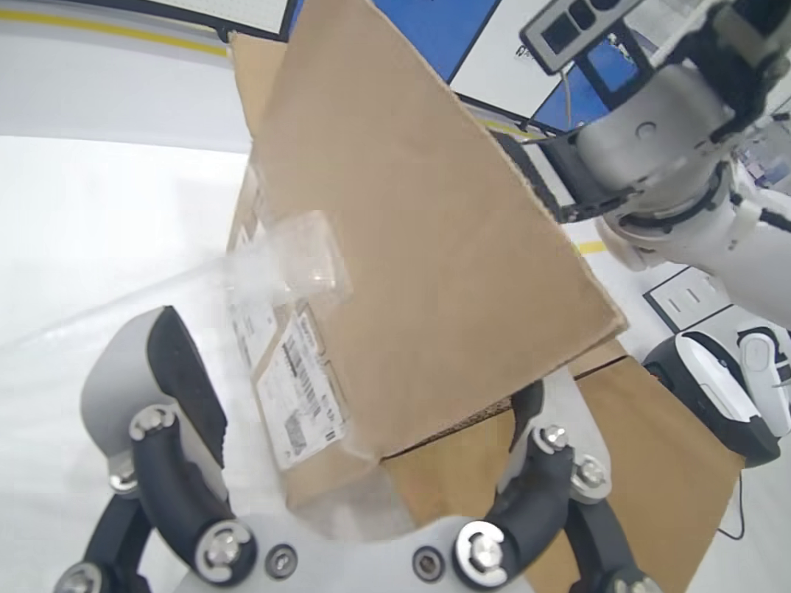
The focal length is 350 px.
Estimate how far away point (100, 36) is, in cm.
150.8
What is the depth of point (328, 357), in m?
0.188
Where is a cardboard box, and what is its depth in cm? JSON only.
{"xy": [470, 298], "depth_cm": 11.1}
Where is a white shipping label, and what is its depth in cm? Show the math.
Position in the image: (296, 395)
Opposite edges: (279, 341), (314, 453)
Size in pixels = sqrt((314 - 279)^2 + (453 - 341)^2) = 117 px
Real size ≈ 7.7 cm
Distance = focal length * real size / size in pixels = 350 * 7.7 / 117 = 23.0 cm
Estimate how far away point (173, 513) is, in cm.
6.3
